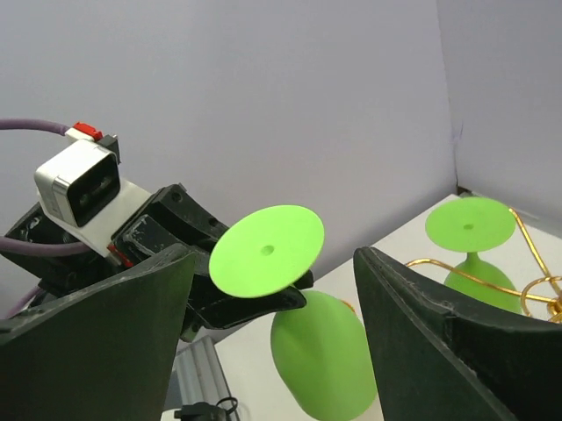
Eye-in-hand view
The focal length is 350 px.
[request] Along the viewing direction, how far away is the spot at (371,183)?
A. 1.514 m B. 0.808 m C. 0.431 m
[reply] B
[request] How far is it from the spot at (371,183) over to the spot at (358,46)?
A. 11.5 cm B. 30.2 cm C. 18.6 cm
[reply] B
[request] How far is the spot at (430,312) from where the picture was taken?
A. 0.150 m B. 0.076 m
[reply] B
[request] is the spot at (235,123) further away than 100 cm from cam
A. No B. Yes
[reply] A
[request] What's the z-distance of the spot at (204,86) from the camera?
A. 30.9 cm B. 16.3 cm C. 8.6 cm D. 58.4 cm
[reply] D
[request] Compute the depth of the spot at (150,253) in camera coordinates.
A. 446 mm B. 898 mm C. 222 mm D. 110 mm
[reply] C
